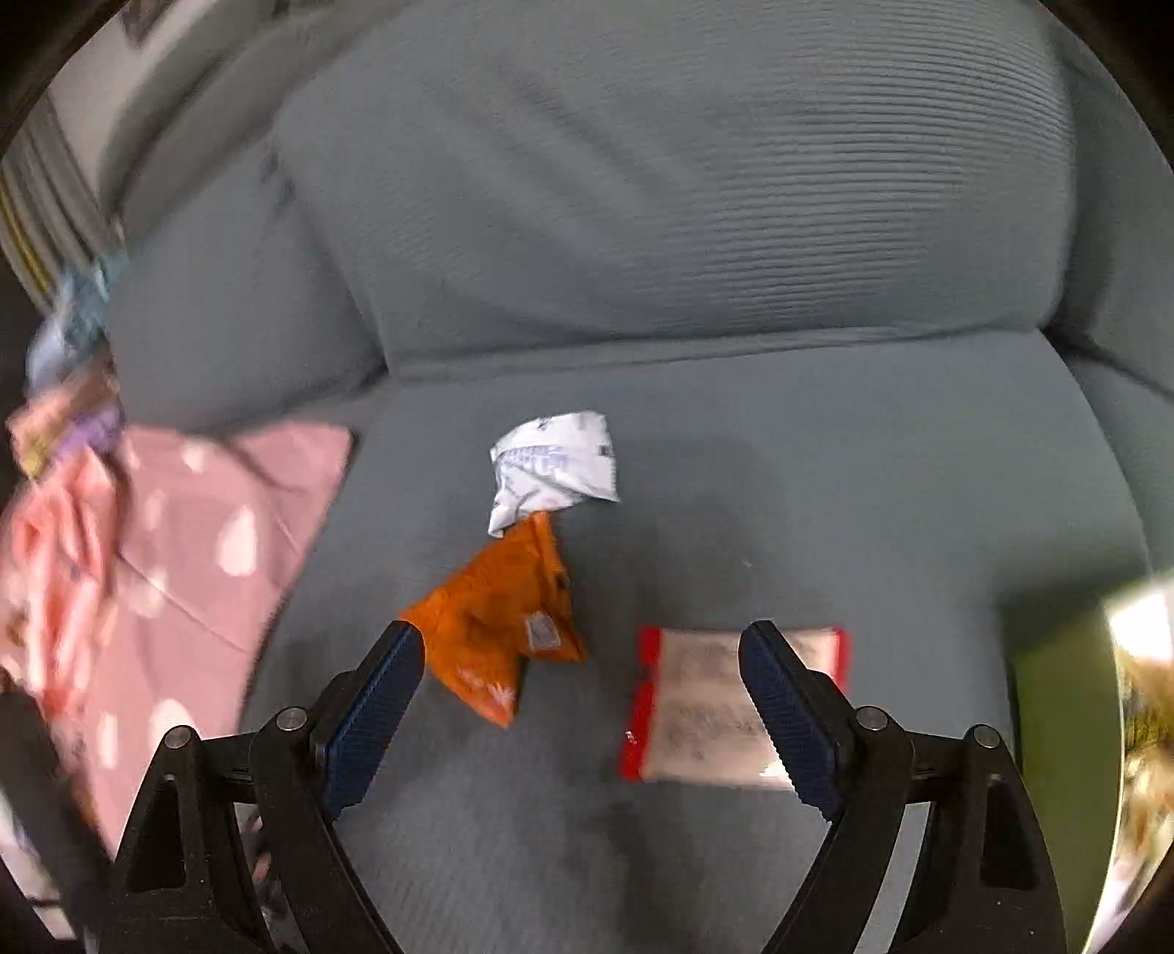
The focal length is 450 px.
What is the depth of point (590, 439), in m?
0.264
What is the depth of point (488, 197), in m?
0.254
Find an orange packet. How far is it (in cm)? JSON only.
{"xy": [500, 632], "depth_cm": 19.7}
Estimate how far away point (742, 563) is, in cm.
22.6
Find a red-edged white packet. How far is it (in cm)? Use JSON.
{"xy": [727, 705], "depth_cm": 17.6}
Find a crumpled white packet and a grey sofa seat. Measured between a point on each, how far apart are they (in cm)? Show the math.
Crumpled white packet: pixel (551, 467), depth ≈ 24.5 cm
Grey sofa seat: pixel (844, 478), depth ≈ 23.6 cm
Gap in the image plane ≈ 17.3 cm
Depth gap = 24.5 - 23.6 = 0.9 cm
Total distance = √(gap in the image plane² + depth gap²) = √(17.3² + 0.9²) = 17.3 cm
